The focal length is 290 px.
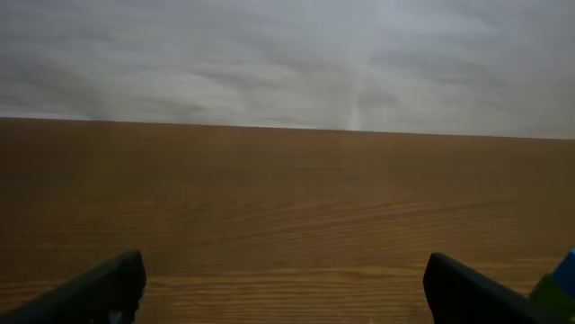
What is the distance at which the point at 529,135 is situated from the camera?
74.3 centimetres

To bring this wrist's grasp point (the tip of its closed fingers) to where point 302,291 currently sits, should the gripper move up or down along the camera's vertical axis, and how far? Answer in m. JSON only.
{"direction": "down", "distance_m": 0.093}

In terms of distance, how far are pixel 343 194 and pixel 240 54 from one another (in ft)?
1.12

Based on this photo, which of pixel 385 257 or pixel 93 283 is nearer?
pixel 93 283

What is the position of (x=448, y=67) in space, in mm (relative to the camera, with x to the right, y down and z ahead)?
(364, -208, 628)

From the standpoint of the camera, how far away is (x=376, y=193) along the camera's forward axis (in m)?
0.46

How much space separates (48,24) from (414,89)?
2.376 ft

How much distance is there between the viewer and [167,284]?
28.4 centimetres

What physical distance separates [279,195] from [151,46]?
0.38 m

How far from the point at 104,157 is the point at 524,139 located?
934mm

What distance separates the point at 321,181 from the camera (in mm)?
471

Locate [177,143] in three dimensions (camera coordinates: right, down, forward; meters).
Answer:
(-0.192, -0.036, 0.540)

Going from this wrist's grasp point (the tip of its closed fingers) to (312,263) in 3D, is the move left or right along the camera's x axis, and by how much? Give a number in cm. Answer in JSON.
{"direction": "right", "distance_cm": 3.4}

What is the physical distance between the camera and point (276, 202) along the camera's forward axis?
16.24 inches

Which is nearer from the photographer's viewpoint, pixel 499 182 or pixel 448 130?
pixel 499 182

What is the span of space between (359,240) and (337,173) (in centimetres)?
15.9

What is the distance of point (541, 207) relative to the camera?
46.5cm

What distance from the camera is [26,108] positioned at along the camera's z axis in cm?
57.2

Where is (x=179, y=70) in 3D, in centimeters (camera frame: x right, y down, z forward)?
(-20.1, -18.2, 57.4)

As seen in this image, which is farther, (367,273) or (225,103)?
(225,103)

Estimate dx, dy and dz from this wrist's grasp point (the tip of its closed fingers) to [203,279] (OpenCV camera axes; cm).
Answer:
(-7.9, 8.2, 19.7)

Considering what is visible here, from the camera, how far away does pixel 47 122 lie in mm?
566

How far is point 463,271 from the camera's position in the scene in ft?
0.26

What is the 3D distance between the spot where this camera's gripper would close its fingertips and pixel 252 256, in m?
0.24

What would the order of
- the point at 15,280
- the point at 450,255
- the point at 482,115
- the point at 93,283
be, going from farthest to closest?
the point at 482,115, the point at 450,255, the point at 15,280, the point at 93,283

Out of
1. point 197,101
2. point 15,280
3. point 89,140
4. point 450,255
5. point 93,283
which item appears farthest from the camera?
point 197,101

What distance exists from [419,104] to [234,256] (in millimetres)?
557
